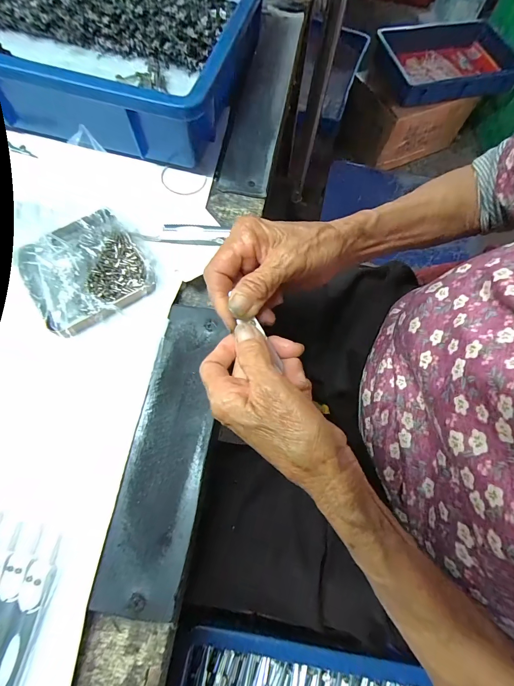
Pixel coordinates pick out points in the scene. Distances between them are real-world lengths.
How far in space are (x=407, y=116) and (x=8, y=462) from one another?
54.44 inches

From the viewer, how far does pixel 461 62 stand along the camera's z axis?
4.028 ft

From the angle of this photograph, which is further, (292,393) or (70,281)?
(70,281)

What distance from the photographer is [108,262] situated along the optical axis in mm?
285

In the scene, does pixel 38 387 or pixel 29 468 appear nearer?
pixel 29 468

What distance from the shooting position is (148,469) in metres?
0.223

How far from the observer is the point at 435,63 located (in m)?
1.203

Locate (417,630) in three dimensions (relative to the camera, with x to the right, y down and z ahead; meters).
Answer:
(0.085, 0.152, 0.168)

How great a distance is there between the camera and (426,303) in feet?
0.851

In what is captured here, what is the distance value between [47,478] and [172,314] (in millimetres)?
151

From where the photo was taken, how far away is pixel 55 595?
196 millimetres

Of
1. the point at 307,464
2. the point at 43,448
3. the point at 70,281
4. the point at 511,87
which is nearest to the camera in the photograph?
the point at 307,464

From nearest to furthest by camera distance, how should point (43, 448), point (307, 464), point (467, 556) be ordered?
point (307, 464), point (467, 556), point (43, 448)

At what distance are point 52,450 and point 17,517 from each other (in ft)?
0.149

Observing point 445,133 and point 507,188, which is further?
point 445,133

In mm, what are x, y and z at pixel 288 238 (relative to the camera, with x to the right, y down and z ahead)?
(22, -71, 216)

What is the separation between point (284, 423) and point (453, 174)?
0.932 feet

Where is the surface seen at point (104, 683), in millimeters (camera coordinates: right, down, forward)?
(-91, 204, 190)

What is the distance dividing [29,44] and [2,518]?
1.797 feet

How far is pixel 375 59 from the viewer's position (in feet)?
3.866

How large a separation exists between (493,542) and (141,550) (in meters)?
0.206

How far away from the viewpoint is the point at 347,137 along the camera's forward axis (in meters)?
1.244

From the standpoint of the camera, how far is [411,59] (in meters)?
1.194
